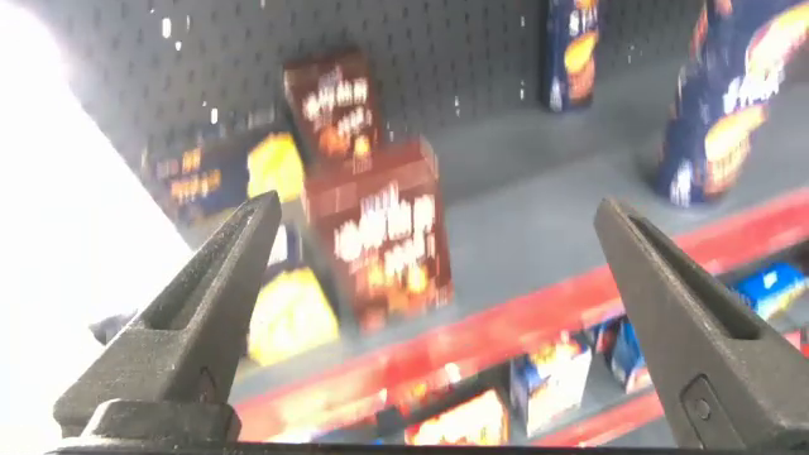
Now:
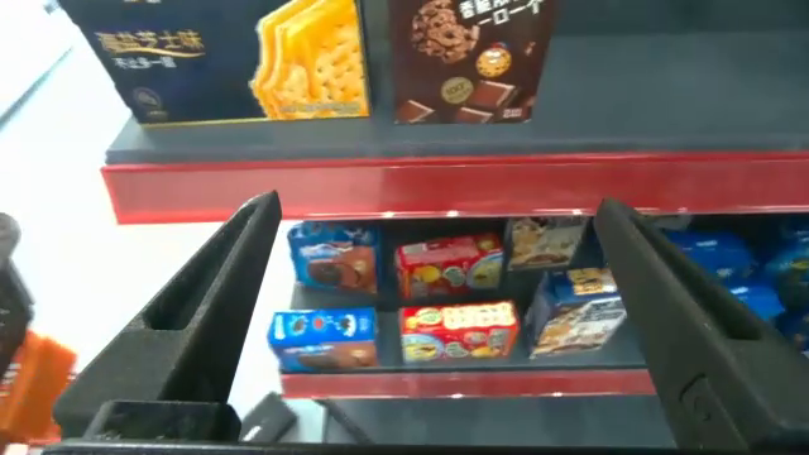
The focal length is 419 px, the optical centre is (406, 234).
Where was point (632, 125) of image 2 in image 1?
[523, 281]
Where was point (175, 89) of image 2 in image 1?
hidden
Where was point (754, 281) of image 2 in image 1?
hidden
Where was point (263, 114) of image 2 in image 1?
[264, 362]
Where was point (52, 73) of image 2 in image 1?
out of view
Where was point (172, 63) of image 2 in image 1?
hidden
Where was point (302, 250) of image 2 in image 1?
hidden
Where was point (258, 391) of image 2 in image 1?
out of view
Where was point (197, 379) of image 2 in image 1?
on the gripper
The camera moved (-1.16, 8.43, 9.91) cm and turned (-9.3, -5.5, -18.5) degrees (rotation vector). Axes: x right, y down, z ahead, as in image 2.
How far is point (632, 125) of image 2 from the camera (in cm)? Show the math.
Match in image 1: (523, 281)
Lens distortion: small
With the camera's turn undone = (523, 281) rotated by (9.3, 5.5, 18.5) degrees = (555, 256)
Parallax in y = 256 − 125 = 131 px
Pixels from centre = 256 − 234 = 22 px
Depth = (focal length × move down − pixels from centre × move ahead) / parallax = (419 × 8.43 − 22 × 9.91) / 131 = (3532.17 − 218.02) / 131 = 3314.15 / 131 = 25.3 cm
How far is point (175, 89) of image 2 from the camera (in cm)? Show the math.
Match in image 1: hidden, so can't triangulate
Depth by eye ≈ 23.8 cm
